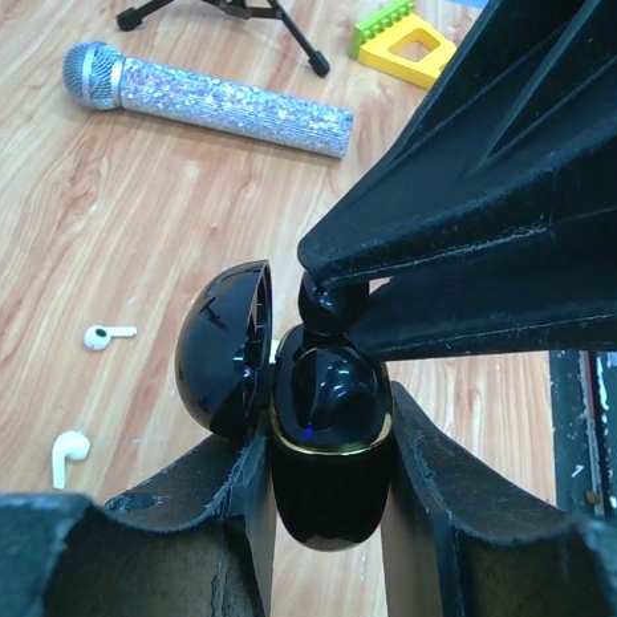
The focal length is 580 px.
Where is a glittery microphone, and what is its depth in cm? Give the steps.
Location: (110, 80)
Endpoints: (62, 65), (346, 144)
Apparent size = sqrt((346 - 62)**2 + (144 - 65)**2) = 295 px
Physical size ~ 22.8 cm
Distance from the camera = focal length * physical size / apparent size = 580 * 22.8 / 295 = 44.8 cm
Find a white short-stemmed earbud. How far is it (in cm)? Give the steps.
Location: (72, 443)
Endpoints: (52, 474), (81, 433)
Apparent size = sqrt((81 - 52)**2 + (474 - 433)**2) = 50 px
Physical size ~ 2.6 cm
Distance from the camera = focal length * physical size / apparent size = 580 * 2.6 / 50 = 30.2 cm
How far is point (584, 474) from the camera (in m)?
0.396
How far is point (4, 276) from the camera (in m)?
0.379
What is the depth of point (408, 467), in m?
0.095
